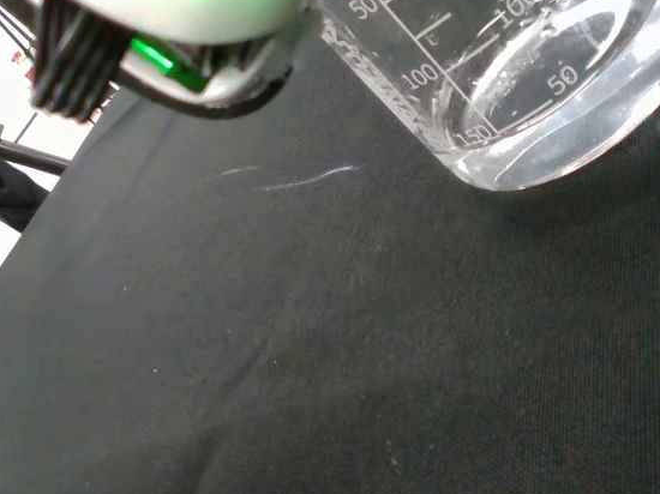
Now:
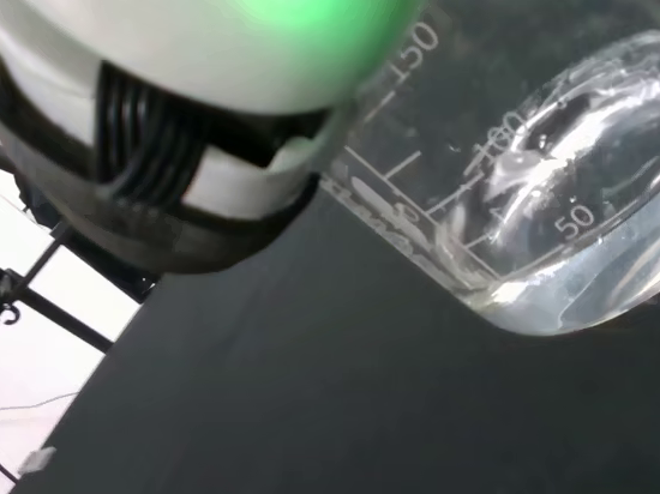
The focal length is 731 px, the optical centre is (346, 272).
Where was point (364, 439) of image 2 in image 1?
[156, 318]
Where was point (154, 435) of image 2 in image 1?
[11, 352]
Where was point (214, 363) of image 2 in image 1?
[63, 281]
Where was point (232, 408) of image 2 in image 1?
[71, 315]
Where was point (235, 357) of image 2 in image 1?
[79, 273]
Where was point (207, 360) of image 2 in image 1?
[58, 280]
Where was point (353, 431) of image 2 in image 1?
[151, 313]
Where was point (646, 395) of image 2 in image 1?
[332, 241]
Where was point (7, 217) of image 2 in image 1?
out of view
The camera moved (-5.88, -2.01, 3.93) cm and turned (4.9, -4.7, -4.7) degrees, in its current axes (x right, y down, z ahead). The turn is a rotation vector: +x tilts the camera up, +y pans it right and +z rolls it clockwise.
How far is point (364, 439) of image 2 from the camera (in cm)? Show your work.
In image 1: (156, 318)
Lens distortion: small
Without the rotation = (156, 318) rotated by (-4.9, 4.7, 4.7) degrees = (212, 367)
Parallax in x = 212 - 364 = -152 px
Pixels from centre = 212 - 346 = -134 px
Depth = (focal length · move right - pixels from centre · move ahead) / parallax = (731 · (-5.88) - (-134) · 3.93) / (-152) = (-4298.28 - (-526.62)) / (-152) = -3771.66 / (-152) = 24.8 cm
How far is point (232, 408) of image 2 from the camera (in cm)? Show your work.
In image 1: (71, 315)
Lens distortion: small
Without the rotation = (71, 315) rotated by (-4.9, 4.7, 4.7) degrees = (131, 356)
Parallax in x = 131 - 232 = -101 px
Pixels from centre = 131 - 346 = -215 px
Depth = (focal length · move right - pixels from centre · move ahead) / parallax = (731 · (-5.88) - (-215) · 3.93) / (-101) = (-4298.28 - (-844.95)) / (-101) = -3453.33 / (-101) = 34.2 cm
